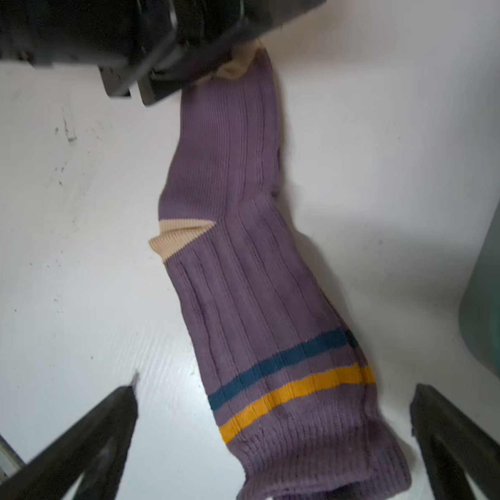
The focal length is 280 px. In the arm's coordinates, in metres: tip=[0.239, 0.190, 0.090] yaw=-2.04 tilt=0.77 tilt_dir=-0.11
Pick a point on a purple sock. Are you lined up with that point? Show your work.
Purple sock: at (244, 268)
Going straight down, the gripper lands at: (310, 368)
Offset right in the picture ≈ -0.042 m
Offset up in the picture ≈ 0.056 m
Picture right, in the arm's axes = (cos(yaw), sin(yaw)) = (cos(-2.04), sin(-2.04)) = (-0.452, -0.892)
Picture up, in the arm's axes = (-sin(yaw), cos(yaw)) = (0.892, -0.452)
Move = offset right · picture right + offset up · picture up = -0.042 · (-0.452, -0.892) + 0.056 · (0.892, -0.452) = (0.069, 0.012) m
Target = tip + move = (0.239, 0.190) + (0.069, 0.012) = (0.308, 0.202) m
Length of the move = √(0.069² + 0.012²) = 0.070 m
Lined up (within 0.02 m)? 0.070 ≥ 0.02, so no
